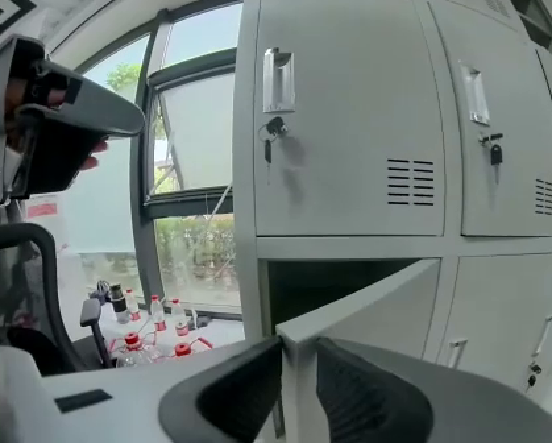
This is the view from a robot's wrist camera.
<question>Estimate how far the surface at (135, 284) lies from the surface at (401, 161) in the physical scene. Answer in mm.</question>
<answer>Roughly 1749 mm</answer>
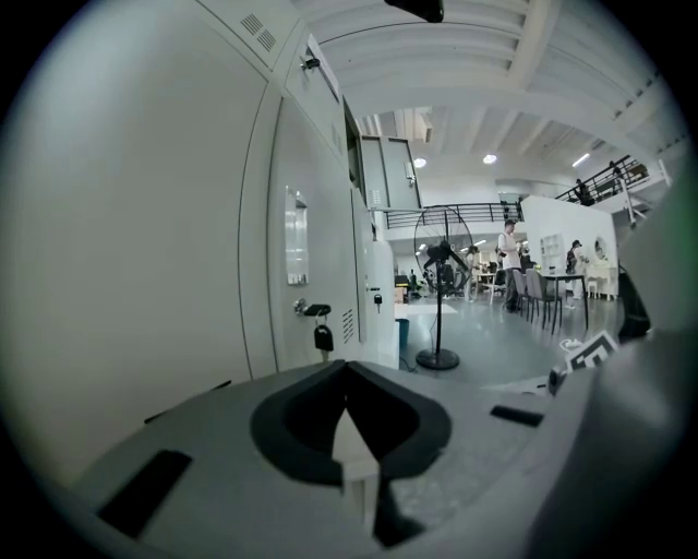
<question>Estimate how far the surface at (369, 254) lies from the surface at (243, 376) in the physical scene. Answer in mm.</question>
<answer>Roughly 511 mm</answer>
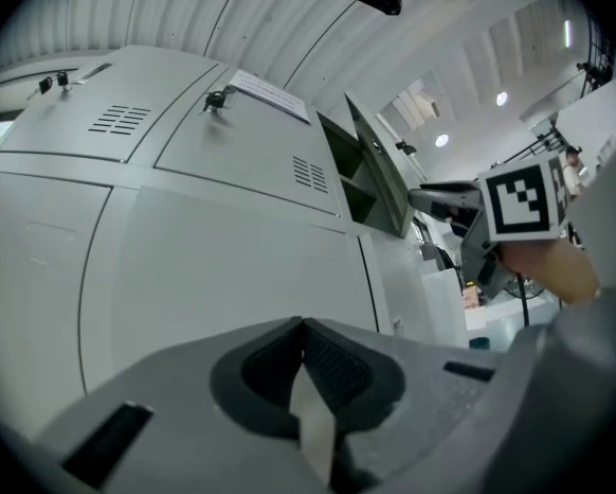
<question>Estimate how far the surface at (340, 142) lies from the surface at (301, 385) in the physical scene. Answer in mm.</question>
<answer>Roughly 680 mm</answer>
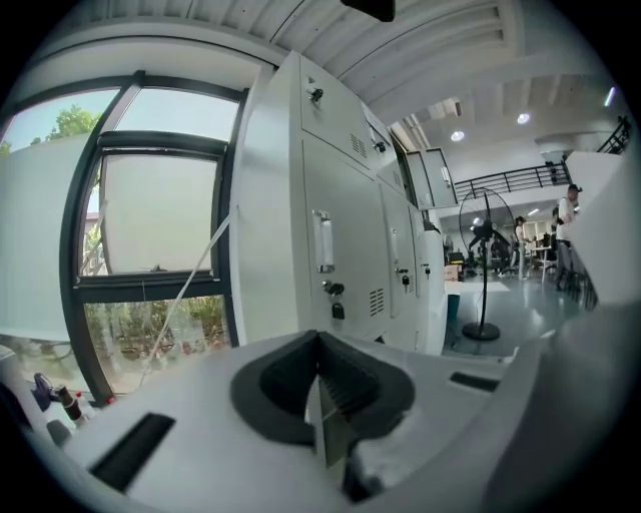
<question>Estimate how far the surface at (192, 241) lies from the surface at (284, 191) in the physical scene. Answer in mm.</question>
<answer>Roughly 822 mm</answer>
